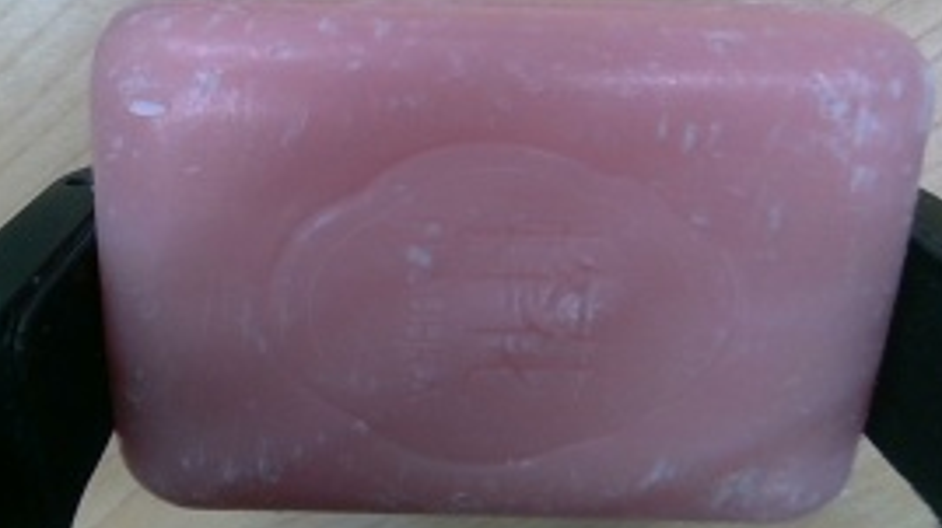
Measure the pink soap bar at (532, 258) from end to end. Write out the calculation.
Physical span ~ 7.2 cm
Edges: (103, 251), (898, 264)
Span in pixels = sqrt((898 - 103)**2 + (264 - 251)**2) = 795 px
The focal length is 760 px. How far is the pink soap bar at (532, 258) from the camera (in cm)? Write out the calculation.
Depth = focal length * physical span / span in pixels = 760 * 7.2 / 795 = 6.9 cm
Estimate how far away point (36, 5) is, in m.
0.112
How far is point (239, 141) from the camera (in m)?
0.064
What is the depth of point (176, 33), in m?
0.063
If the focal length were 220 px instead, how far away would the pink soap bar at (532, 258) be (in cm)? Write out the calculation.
Depth = focal length * physical span / span in pixels = 220 * 7.2 / 795 = 2.0 cm
